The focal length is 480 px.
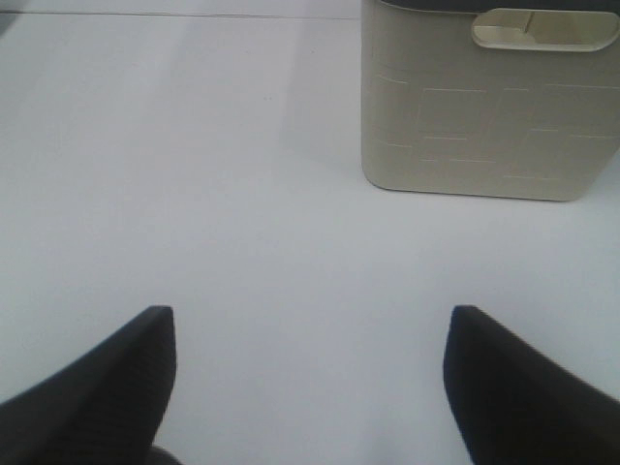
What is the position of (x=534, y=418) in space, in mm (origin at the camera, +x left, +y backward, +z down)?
(-37, -80, 33)

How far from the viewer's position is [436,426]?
0.341 m

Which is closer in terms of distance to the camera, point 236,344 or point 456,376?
point 456,376

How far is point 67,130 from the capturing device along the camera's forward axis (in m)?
0.540

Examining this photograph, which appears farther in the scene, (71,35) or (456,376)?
(71,35)

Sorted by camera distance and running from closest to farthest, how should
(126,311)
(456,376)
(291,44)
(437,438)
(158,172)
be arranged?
1. (456,376)
2. (437,438)
3. (126,311)
4. (158,172)
5. (291,44)

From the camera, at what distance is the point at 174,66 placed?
61.8 cm

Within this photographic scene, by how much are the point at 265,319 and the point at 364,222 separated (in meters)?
0.134

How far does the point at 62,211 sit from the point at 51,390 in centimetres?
43.3

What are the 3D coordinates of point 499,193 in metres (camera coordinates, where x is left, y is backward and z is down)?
(-0.181, -0.467, -0.022)

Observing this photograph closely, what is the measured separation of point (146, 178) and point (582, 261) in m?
0.417

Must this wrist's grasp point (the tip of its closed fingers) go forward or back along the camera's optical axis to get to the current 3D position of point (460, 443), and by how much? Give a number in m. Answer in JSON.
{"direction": "forward", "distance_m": 0.213}

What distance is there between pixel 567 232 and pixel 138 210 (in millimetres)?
402

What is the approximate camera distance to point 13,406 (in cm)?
7.3

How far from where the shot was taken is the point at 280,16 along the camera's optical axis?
0.695 meters

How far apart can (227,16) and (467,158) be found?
436 millimetres

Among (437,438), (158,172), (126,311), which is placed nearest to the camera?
(437,438)

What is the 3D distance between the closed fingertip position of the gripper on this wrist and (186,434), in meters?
0.264

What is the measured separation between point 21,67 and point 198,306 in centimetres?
43.4

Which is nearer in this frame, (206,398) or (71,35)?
(206,398)

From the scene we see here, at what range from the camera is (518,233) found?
448 millimetres

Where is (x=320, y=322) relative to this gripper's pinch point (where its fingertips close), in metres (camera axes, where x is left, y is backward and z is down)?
(-0.008, -0.272, 0.055)

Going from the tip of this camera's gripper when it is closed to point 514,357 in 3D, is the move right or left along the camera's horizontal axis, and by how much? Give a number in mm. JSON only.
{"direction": "right", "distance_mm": 38}

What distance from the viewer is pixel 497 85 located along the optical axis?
14.39 inches

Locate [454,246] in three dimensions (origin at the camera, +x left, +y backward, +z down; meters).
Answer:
(-0.131, -0.440, 0.028)

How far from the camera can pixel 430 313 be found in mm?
398

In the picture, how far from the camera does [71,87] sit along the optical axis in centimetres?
58.9
